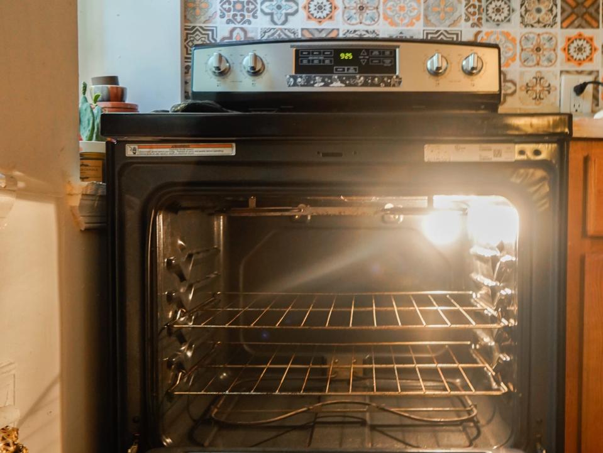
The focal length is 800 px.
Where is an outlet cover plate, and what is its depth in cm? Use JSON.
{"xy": [573, 98], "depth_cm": 186.6}
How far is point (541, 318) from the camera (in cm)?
123.9
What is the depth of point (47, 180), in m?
1.23
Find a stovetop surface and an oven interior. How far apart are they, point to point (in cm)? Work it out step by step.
Stovetop surface: pixel (333, 124), depth ≈ 124.9 cm
Oven interior: pixel (335, 320), depth ≈ 164.6 cm
Difference across the image ≈ 35.3 cm
Depth difference = 164.6 − 124.9 = 39.7 cm
Total distance = √(difference across the image² + depth difference²) = √(35.3² + 39.7²) = 53.1 cm
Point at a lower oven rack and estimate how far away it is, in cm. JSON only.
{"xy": [341, 371], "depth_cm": 161.2}
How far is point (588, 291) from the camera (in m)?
1.35
